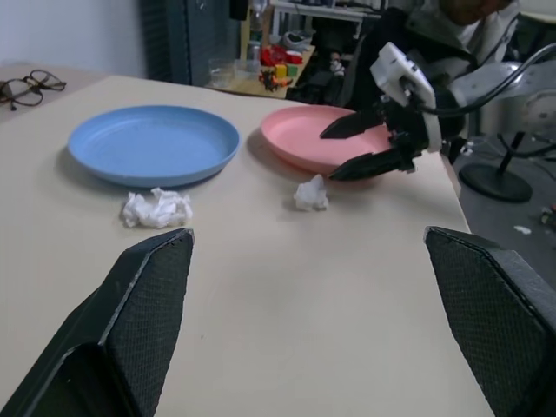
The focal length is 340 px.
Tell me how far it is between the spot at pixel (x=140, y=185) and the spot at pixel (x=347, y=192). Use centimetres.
The distance is about 22.2 cm.
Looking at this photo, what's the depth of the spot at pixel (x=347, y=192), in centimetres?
It's 38.9 cm away.
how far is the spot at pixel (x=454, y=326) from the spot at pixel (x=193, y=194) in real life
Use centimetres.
About 30.5 cm.
